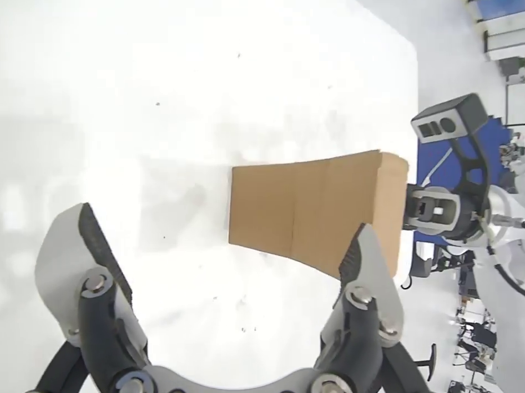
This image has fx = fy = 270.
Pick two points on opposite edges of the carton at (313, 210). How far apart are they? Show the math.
True size ≈ 14.9 cm
Edges: (230, 206), (401, 216)
Size in pixels = √((401 − 230)² + (216 − 206)²) = 171 px
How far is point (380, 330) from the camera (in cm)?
8.0
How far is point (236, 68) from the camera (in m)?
0.27
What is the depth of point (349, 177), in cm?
18.1
